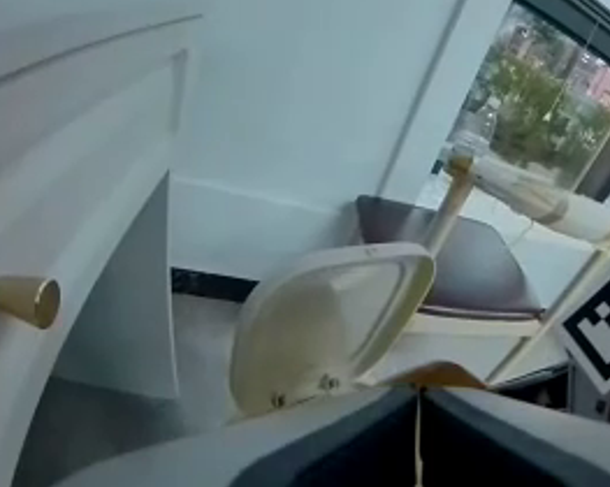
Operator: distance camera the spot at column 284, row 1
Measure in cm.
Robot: 57.3 cm
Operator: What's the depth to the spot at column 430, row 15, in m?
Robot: 0.568 m
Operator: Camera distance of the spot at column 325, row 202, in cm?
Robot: 82.8 cm
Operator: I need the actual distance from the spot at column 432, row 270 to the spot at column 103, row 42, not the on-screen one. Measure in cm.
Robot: 29.6 cm
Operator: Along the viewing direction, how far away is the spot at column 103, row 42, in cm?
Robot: 16.8 cm
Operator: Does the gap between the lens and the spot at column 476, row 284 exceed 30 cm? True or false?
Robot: True
